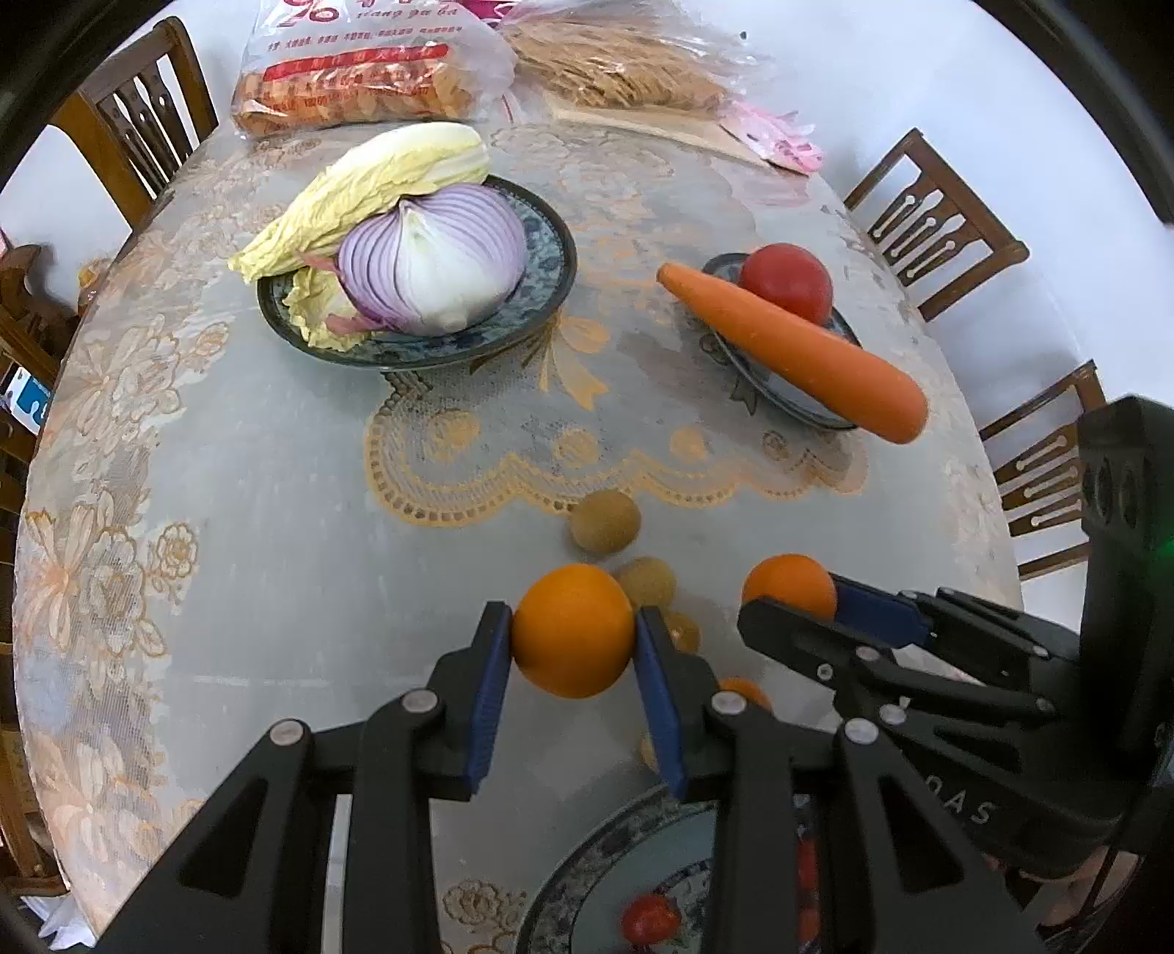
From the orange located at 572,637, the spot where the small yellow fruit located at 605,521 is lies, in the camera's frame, 1.3 centimetres right, 2.5 centimetres up and 6.8 centimetres forward.
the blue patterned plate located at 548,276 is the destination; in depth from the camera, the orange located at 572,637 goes farther
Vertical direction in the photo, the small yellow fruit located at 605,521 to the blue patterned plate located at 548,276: up.
